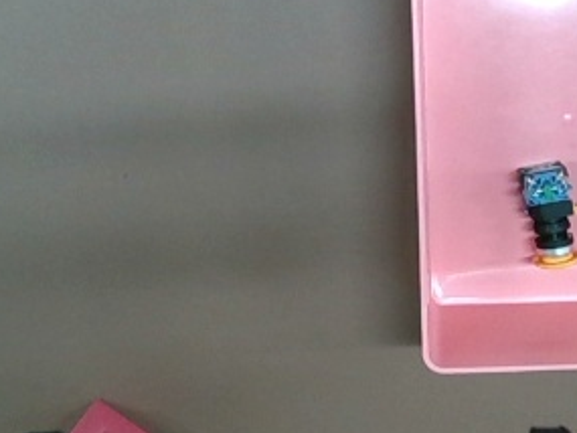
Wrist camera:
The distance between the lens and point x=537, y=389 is 65.3 centimeters.
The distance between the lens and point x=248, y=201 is 63.9 centimeters.
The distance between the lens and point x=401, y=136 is 60.9 centimeters.
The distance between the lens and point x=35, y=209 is 66.5 centimeters.
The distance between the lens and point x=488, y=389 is 65.9 centimeters.
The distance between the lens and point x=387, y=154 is 61.4 centimeters.
